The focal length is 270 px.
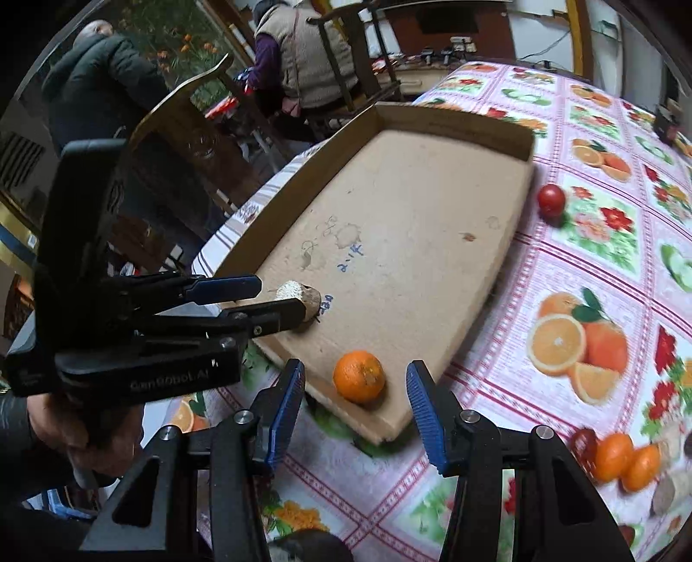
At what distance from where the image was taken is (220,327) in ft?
0.362

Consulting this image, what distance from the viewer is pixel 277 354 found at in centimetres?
17.4

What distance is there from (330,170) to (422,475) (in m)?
0.304

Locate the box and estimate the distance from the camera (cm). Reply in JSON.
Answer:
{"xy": [433, 125], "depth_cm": 26.0}

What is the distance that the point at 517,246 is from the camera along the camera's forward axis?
0.185 m

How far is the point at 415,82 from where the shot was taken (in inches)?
62.97

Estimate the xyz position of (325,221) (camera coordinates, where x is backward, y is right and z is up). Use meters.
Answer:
(-0.257, -0.028, 0.076)

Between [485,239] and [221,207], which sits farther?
[221,207]

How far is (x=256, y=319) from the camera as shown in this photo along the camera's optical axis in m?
0.133

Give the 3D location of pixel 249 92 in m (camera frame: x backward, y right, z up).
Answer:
(-1.085, -0.583, 1.153)

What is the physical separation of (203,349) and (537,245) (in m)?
0.236

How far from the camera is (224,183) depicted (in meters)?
0.678

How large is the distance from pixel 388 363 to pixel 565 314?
0.450 feet

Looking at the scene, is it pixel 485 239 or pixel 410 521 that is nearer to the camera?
pixel 410 521

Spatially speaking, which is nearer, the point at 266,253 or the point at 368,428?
the point at 368,428

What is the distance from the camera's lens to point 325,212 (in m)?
0.263

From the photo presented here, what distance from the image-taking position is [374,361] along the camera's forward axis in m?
0.163

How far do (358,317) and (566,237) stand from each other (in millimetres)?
192
